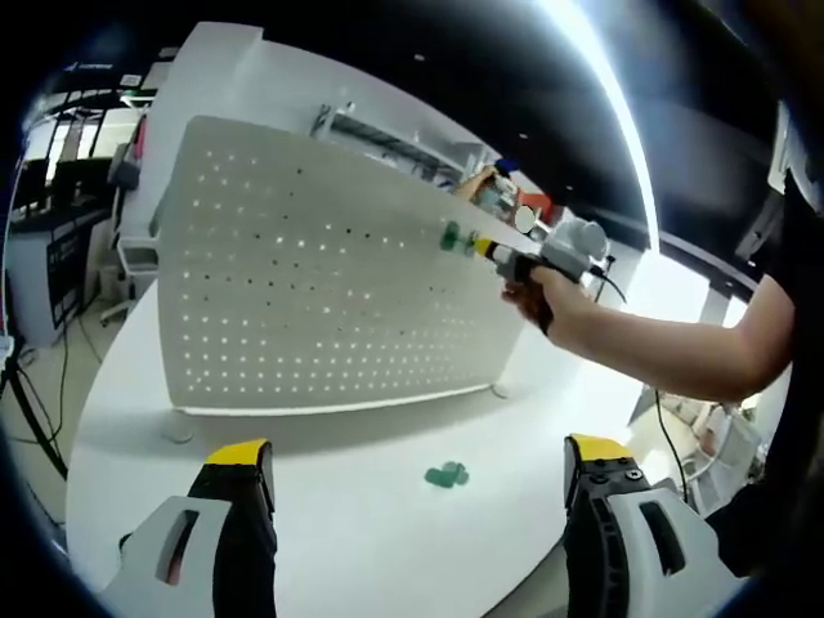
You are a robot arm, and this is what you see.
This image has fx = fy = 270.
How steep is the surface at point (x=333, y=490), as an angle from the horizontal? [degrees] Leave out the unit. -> 0
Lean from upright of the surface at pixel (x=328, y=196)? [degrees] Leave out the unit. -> 0
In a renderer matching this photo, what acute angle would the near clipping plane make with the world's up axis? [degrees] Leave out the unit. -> 17
